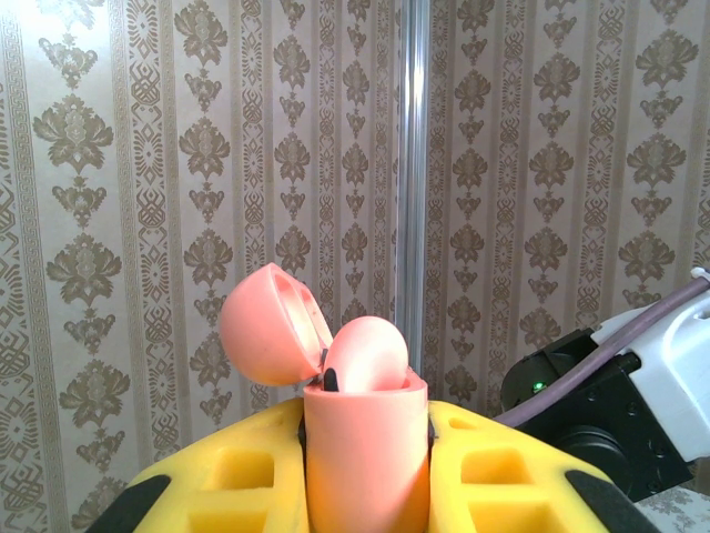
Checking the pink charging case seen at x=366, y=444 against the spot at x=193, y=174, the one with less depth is the pink charging case seen at x=366, y=444.
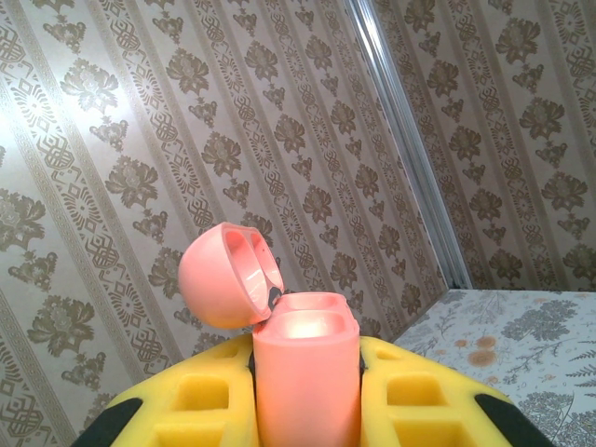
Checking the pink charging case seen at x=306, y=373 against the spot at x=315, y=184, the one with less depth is the pink charging case seen at x=306, y=373.
